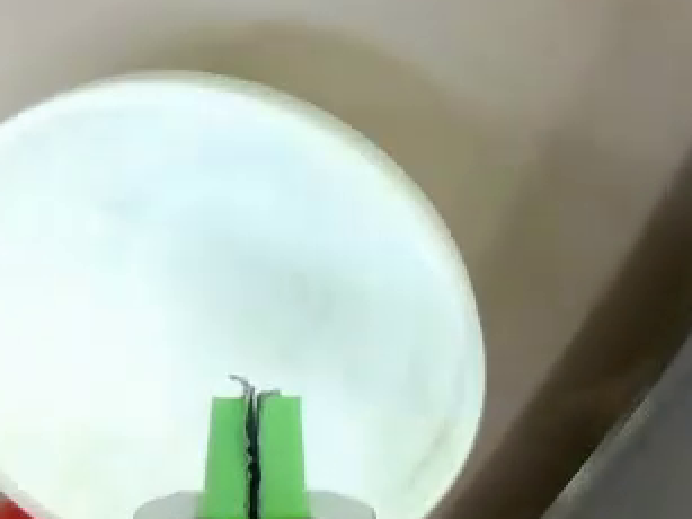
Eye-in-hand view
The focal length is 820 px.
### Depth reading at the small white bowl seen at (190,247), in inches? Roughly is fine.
Estimated at 7 inches.

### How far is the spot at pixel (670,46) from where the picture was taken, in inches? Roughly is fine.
Estimated at 6 inches.

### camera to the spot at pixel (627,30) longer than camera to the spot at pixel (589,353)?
no

